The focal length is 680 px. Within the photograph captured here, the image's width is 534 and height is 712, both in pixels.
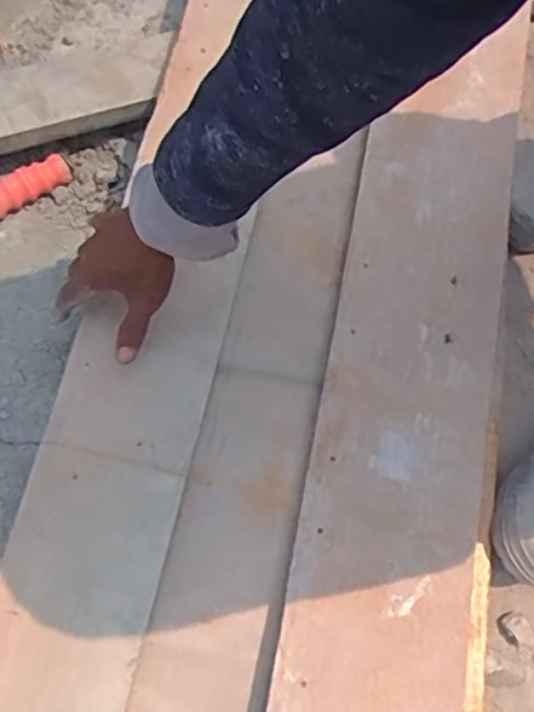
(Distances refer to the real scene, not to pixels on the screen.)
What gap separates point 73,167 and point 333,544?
48.6 centimetres

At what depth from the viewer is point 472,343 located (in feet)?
2.073

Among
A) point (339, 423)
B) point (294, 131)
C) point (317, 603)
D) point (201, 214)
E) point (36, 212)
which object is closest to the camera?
point (294, 131)

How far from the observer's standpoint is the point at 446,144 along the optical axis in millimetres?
697

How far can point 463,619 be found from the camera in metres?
0.544

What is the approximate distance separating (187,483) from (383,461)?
0.170 meters

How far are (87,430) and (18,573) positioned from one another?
0.407 ft

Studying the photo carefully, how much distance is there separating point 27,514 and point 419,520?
323 mm

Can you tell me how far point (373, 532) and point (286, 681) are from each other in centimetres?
13.8

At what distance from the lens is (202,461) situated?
0.573m

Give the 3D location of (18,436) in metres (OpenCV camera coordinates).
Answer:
(-0.238, 0.078, 0.637)

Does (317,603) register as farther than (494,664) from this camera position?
No

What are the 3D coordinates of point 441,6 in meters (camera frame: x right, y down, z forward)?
(0.073, -0.145, 0.296)

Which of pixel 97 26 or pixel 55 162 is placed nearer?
pixel 55 162

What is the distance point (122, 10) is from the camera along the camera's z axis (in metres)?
0.827

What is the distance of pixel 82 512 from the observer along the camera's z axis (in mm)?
538

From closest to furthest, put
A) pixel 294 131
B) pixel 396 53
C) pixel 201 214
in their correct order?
pixel 396 53 < pixel 294 131 < pixel 201 214

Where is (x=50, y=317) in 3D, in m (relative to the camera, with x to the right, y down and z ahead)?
(-0.218, -0.037, 0.678)

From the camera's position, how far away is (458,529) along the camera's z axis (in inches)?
22.37

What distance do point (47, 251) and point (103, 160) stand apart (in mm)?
121

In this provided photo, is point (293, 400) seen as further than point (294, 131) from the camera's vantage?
Yes

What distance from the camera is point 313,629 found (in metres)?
0.522

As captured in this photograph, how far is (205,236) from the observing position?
498mm
